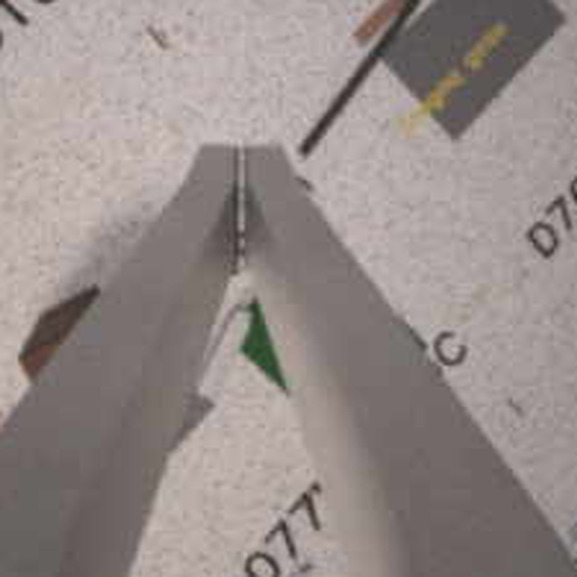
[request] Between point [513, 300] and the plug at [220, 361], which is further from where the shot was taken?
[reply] Point [513, 300]
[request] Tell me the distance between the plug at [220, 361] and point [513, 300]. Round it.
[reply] 0.16 m
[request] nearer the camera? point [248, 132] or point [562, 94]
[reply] Point [248, 132]
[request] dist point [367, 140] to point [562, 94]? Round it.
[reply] 0.12 m
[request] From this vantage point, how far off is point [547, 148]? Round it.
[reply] 0.27 m
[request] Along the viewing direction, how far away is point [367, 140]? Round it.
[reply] 0.25 m
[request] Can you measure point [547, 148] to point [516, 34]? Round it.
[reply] 0.06 m
